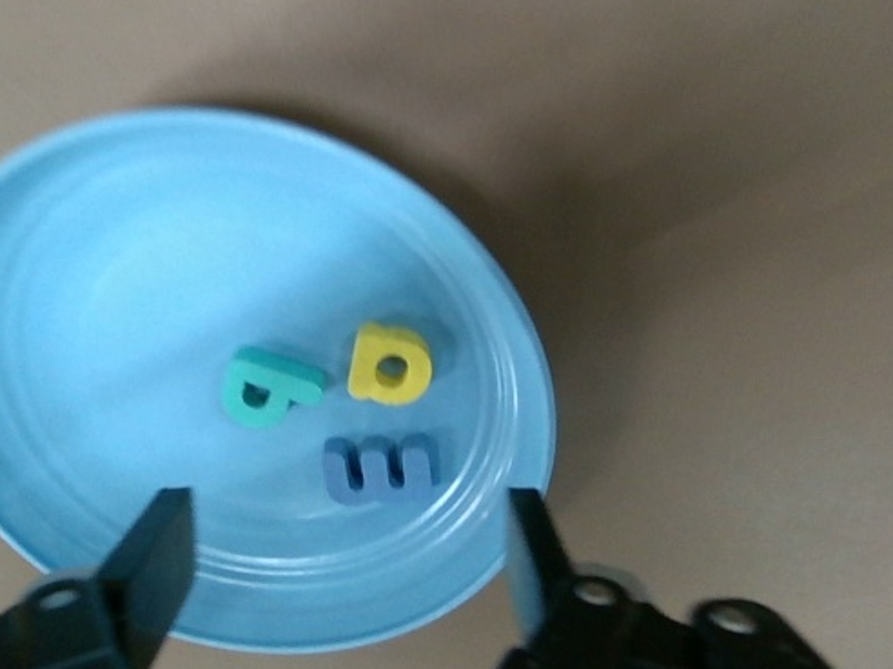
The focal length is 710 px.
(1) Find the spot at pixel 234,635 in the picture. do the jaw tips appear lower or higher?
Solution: Higher.
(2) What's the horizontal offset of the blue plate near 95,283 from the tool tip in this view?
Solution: 8.4 centimetres to the left.
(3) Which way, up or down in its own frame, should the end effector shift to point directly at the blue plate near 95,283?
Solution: Up.
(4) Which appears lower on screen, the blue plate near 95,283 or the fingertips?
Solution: The fingertips.
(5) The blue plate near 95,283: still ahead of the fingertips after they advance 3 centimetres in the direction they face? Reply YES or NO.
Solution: YES.
